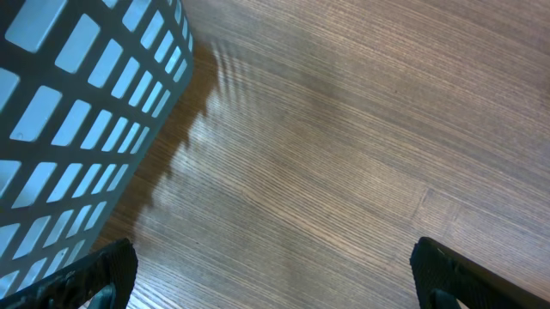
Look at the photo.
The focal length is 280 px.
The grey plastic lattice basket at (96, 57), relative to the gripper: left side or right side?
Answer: left
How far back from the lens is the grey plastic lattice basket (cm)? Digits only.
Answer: 14.0
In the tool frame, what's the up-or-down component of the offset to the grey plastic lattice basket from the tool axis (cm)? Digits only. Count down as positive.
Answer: -5.5
